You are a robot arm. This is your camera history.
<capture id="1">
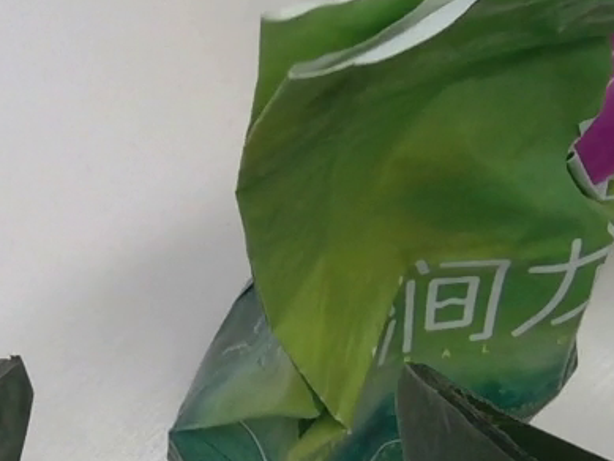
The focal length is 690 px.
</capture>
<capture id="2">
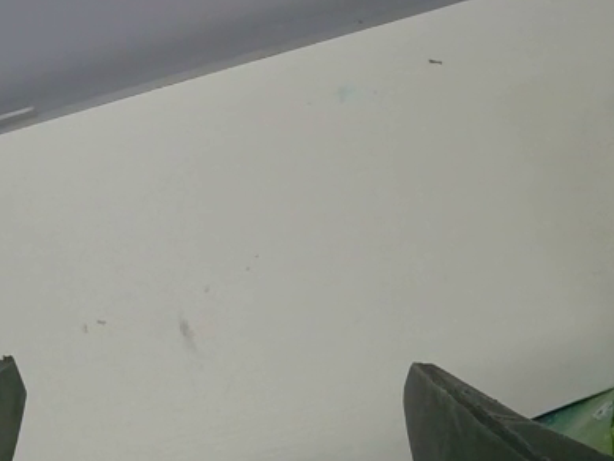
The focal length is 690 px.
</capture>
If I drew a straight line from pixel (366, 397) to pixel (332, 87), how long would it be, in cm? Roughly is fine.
Approximately 29 centimetres.
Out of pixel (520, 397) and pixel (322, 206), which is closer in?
Pixel (520, 397) is nearer the lens.
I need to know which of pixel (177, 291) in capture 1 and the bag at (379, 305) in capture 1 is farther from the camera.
The farther one is pixel (177, 291) in capture 1.
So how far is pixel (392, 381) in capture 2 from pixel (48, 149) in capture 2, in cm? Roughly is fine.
About 37 centimetres, straight-line.
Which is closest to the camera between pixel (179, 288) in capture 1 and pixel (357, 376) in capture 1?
That's pixel (357, 376) in capture 1.
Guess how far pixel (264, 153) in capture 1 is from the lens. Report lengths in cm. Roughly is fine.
Estimated at 12 centimetres.
